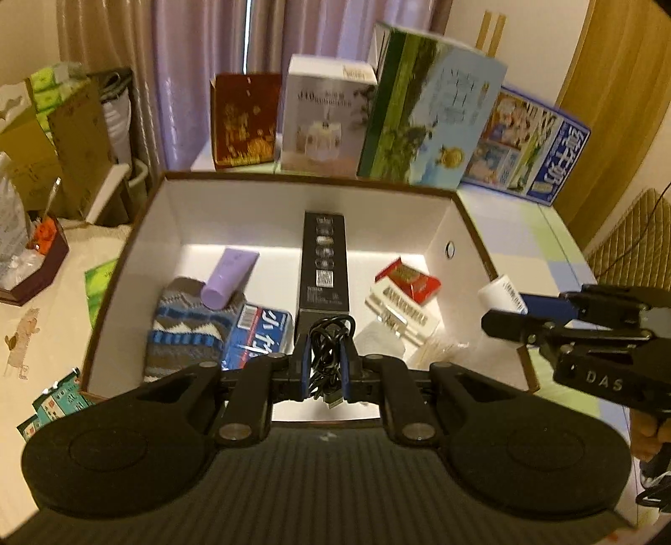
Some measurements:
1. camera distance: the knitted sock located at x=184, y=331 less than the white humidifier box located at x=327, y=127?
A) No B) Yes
B
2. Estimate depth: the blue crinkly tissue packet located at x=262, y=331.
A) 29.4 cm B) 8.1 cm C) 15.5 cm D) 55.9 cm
A
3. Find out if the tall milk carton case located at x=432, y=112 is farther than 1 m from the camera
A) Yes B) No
B
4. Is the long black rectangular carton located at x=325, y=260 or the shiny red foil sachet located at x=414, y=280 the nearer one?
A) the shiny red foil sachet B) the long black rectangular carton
B
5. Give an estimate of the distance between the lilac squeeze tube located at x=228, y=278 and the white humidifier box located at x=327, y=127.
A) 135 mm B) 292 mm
B
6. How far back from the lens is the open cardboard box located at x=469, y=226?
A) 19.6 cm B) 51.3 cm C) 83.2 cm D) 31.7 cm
D
